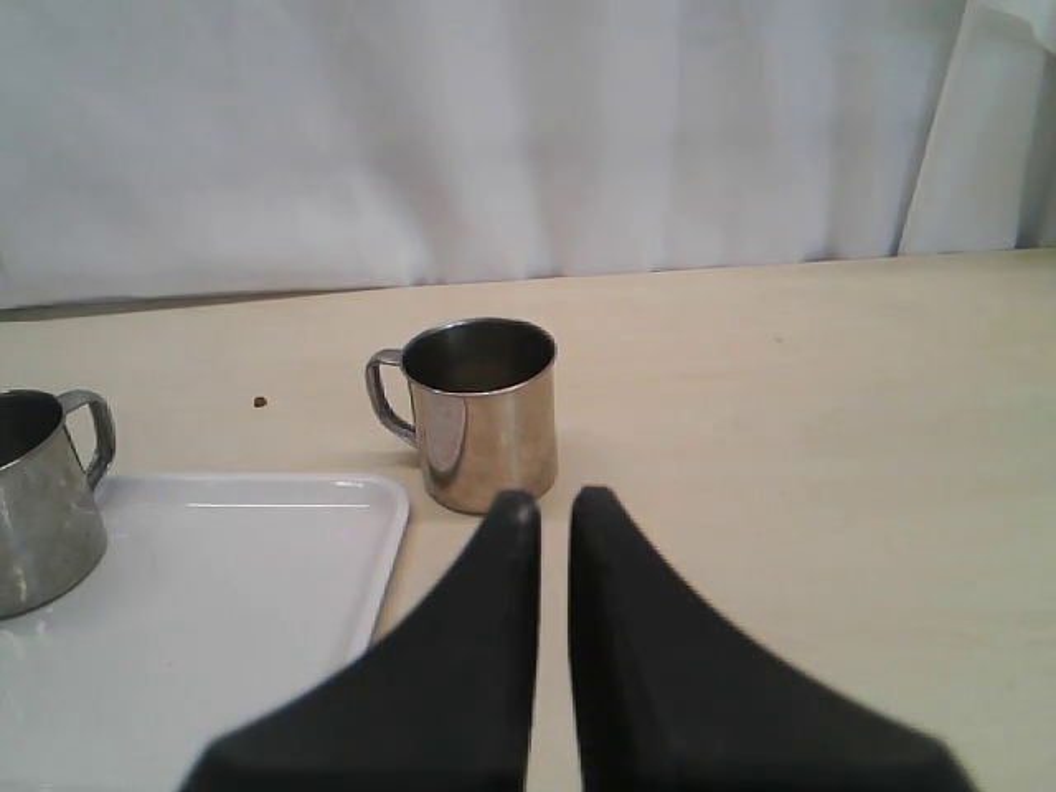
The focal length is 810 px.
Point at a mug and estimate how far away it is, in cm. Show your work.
Position in the image: (479, 375)
Edge pixels: (459, 322), (462, 510)
Span in pixels = sqrt((462 - 459)^2 + (510 - 322)^2) = 188 px
Actual span: about 10.4 cm
Depth = focal length * actual span / span in pixels = 810 * 10.4 / 188 = 44.8 cm
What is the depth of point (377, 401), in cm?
46.2
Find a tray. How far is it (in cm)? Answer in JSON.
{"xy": [236, 586], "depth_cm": 39.6}
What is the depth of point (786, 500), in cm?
43.2
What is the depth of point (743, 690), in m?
0.07
